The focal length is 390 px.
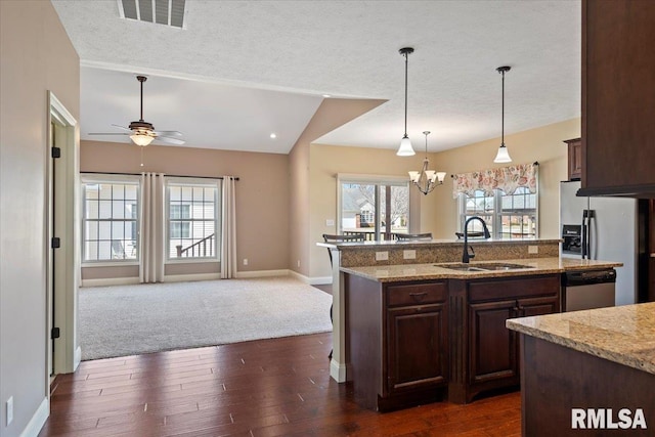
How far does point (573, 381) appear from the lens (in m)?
1.25

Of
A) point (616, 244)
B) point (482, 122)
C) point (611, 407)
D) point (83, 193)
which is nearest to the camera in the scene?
point (611, 407)

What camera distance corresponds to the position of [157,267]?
7.77m

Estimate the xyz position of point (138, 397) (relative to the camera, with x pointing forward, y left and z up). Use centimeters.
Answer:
(285, 138, -131)

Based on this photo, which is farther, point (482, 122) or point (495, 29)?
point (482, 122)

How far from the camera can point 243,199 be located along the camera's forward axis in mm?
8438

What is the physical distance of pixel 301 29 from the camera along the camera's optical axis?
303 cm

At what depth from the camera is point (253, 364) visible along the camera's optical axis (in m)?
3.50

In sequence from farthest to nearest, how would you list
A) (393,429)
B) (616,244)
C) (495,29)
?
(616,244)
(495,29)
(393,429)

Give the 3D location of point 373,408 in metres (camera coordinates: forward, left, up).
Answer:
(2.65, -0.31, -1.29)

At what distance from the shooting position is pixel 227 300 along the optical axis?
6113 millimetres

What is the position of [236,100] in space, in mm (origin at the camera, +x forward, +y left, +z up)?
(6750, 1566, 2035)

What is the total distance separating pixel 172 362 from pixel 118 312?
2.30 metres

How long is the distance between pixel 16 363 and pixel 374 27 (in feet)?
10.3

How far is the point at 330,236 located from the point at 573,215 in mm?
3113

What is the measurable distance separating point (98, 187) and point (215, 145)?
2373 mm

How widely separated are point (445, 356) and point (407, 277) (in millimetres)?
643

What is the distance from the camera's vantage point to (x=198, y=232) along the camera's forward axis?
8289 millimetres

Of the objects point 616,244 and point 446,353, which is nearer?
point 446,353

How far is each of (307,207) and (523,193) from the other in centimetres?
375

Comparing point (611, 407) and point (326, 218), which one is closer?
point (611, 407)

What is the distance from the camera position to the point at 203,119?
7.18m

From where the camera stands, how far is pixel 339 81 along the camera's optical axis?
4.18 meters
